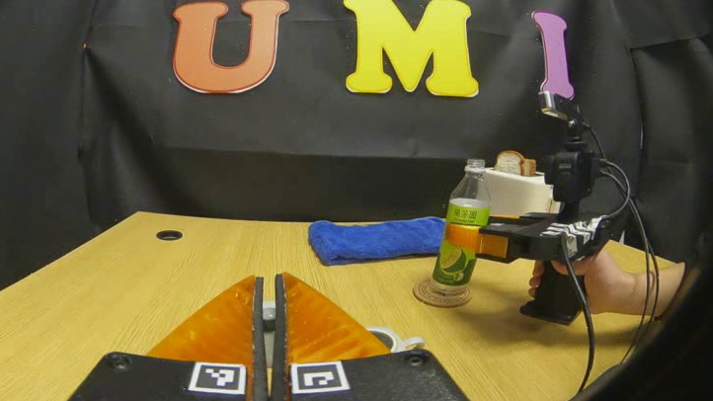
Would you say the spot at pixel (90, 266) sits under 22 cm away from the camera? True or false?
Answer: False.
Who is nearer to the camera, the tabletop at pixel (80, 301) or the spot at pixel (341, 28)?
Answer: tabletop at pixel (80, 301)
How far from the camera would you say the spot at pixel (434, 84) is in centimeters?
Answer: 72.2
how far the tabletop at pixel (80, 301) from the spot at pixel (90, 266)
Use centimeters.
Answer: 11.7
Estimate the camera's range to the spot at pixel (199, 46). Use centimeters.
Answer: 64.6
distance from camera to the spot at pixel (418, 207) in centimeters?
Answer: 79.1
Give the depth of the spot at pixel (206, 40) relative to the camera. Use centimeters.
Answer: 64.6
Next, the distance between the spot at pixel (212, 222) and the spot at pixel (341, 28). Use centimeters.
Answer: 63.2
